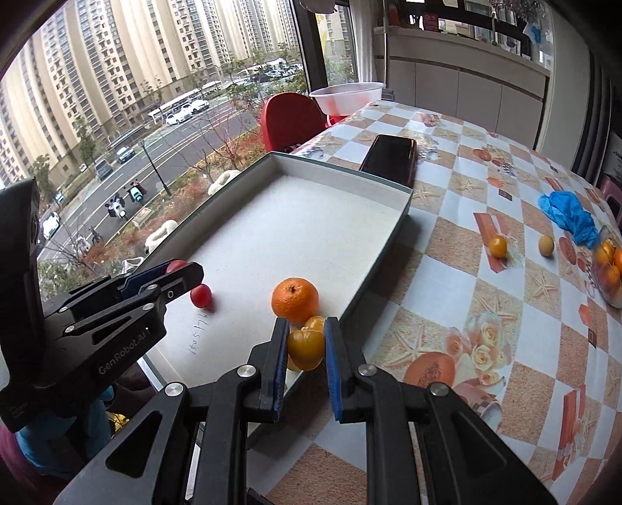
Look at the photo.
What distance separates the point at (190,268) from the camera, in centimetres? It's about 15.7cm away.
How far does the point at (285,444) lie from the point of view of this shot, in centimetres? I'd say 14.0cm.
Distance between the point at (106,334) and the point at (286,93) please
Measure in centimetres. 105.1cm
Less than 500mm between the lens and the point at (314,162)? yes
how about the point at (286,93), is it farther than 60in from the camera no
